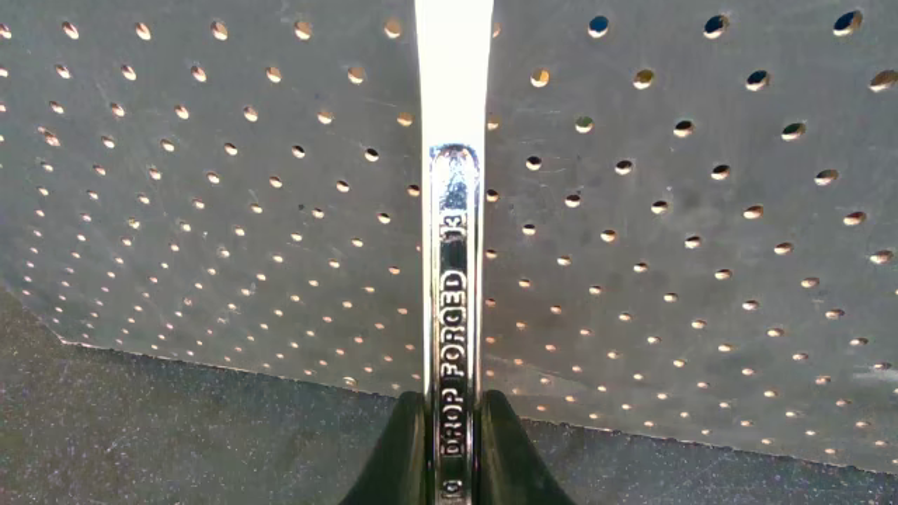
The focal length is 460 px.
in the cam frame, jaws up or down toward the silver wrench at (452, 253)
Answer: Up
Lateral offset, tool tip to the silver wrench at (452, 253)? A rough figure will do. Say it as you would aloud.
Answer: Two millimetres to the right
